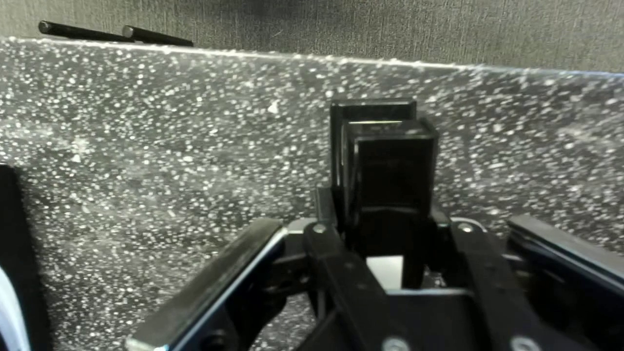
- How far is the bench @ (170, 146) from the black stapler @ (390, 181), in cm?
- Roughly 14.1 cm in a straight line.
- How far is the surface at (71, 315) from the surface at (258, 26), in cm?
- Roughly 91.5 cm in a straight line.
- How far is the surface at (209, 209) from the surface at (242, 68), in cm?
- Roughly 8.7 cm in a straight line.
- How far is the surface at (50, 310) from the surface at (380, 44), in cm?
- Roughly 96.2 cm in a straight line.
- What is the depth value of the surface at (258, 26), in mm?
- About 1004 mm.
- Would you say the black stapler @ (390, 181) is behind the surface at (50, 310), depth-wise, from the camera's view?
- no
